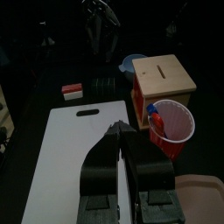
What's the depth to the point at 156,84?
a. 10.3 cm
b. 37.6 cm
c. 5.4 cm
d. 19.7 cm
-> b
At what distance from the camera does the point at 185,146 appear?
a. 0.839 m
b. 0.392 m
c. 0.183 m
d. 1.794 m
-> b
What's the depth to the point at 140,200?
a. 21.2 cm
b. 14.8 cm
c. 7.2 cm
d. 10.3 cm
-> c
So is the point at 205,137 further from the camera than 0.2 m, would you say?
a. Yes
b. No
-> a
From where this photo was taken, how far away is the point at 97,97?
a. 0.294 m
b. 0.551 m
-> b
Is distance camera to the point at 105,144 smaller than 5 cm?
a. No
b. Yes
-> a
